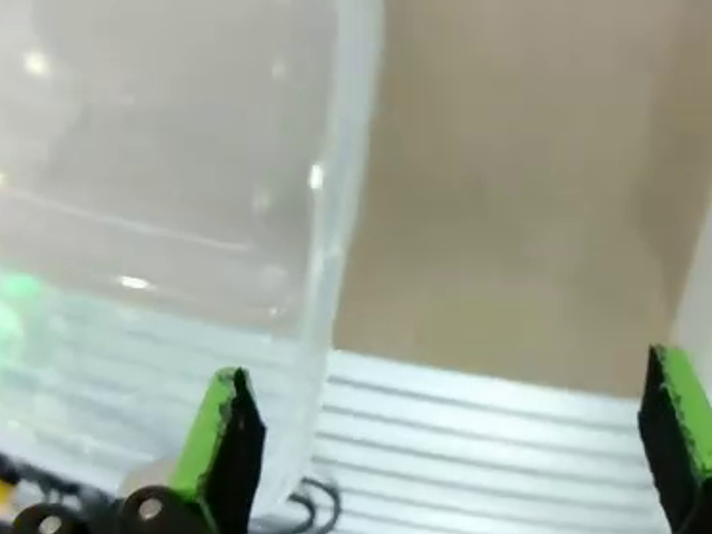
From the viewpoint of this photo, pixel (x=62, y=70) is 26.7 cm away.
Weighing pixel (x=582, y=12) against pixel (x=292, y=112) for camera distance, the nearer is pixel (x=582, y=12).
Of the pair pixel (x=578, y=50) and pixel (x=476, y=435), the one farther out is pixel (x=476, y=435).
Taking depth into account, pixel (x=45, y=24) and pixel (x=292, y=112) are 11.5 cm apart.
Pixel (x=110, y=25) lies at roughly 25.3 cm from the camera.
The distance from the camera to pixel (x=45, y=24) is 25.8 cm.
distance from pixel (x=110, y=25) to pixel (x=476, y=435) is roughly 38.4 cm
